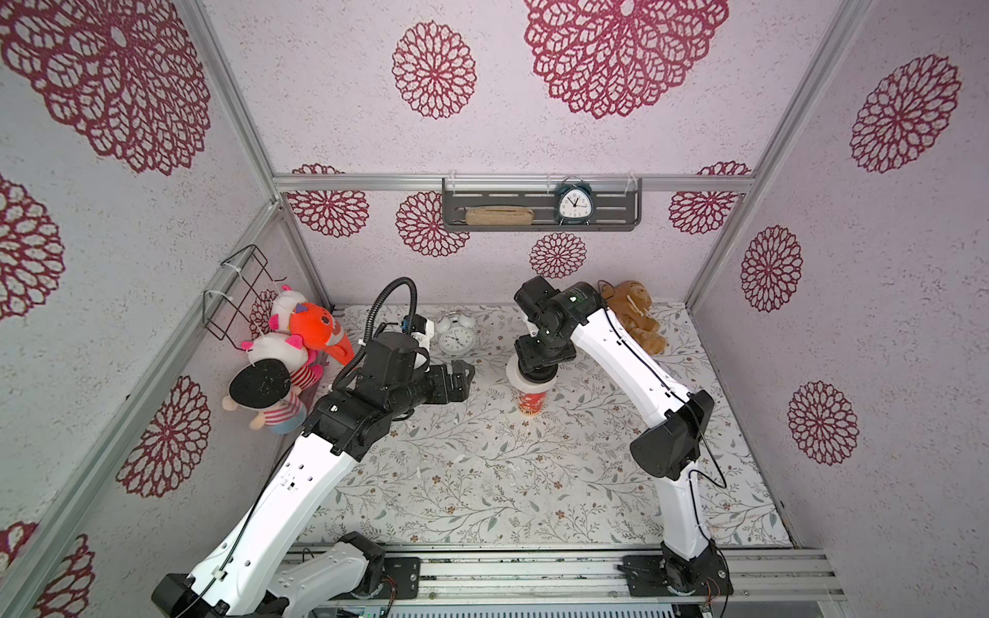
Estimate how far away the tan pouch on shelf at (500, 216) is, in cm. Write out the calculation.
True span ≈ 16.3 cm
Edges: (465, 216), (534, 216)
Apparent span = 534 - 465 = 69 px
Focal length ≈ 380 px
Depth = focal length × true span / apparent span = 380 × 16.3 / 69 = 89.8 cm
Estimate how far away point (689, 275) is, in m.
1.196
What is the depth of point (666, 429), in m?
0.494
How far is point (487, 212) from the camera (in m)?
0.899
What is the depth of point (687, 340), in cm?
115.7
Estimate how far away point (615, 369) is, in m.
0.566
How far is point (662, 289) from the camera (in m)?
1.243
